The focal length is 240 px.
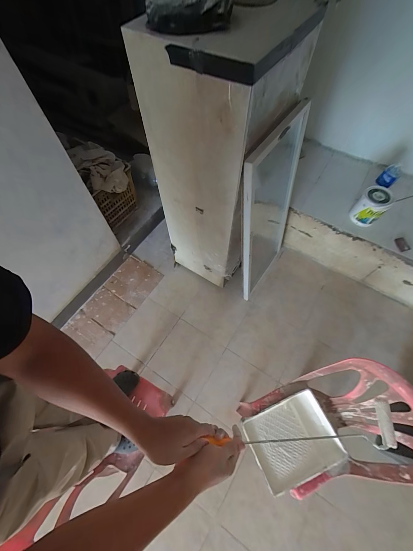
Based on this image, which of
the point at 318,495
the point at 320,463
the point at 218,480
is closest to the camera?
the point at 218,480

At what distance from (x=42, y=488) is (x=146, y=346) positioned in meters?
1.084

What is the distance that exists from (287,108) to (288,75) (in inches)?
5.44

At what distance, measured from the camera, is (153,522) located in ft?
1.099

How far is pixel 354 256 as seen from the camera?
1.665 meters

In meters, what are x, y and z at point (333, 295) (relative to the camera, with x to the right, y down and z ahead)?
(0.939, 0.150, 1.760)

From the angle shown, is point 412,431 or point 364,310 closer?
point 412,431

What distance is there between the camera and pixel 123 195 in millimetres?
1681

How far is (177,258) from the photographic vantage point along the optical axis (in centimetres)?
171.3

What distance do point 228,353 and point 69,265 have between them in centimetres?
118.9

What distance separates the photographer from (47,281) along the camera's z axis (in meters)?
1.473

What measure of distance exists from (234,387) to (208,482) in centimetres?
114.2

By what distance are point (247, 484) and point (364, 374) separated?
948 millimetres

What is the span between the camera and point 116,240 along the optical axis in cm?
170.2

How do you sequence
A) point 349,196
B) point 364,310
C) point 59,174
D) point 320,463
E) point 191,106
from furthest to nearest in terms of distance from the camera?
point 349,196, point 364,310, point 59,174, point 320,463, point 191,106

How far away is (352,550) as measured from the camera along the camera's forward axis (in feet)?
3.771

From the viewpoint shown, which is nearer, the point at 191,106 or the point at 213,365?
the point at 191,106

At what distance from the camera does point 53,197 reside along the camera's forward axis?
115.4cm

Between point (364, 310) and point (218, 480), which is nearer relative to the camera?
point (218, 480)

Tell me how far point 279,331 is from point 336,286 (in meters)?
0.571

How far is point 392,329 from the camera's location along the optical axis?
5.314 feet

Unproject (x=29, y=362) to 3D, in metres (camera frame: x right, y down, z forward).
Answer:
(-0.243, 0.119, 0.317)

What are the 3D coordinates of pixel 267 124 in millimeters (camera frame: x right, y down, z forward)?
(226, -563, 882)
